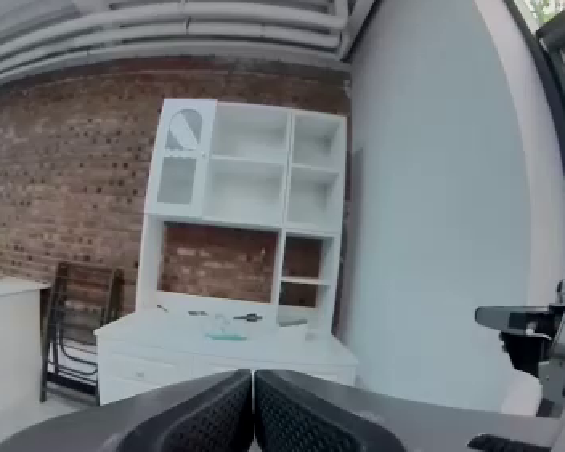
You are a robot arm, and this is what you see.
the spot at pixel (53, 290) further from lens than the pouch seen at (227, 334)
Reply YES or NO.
YES
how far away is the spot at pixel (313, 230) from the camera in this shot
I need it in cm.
approx. 122.0 centimeters
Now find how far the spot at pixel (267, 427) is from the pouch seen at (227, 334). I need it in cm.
approx. 92.2 centimeters
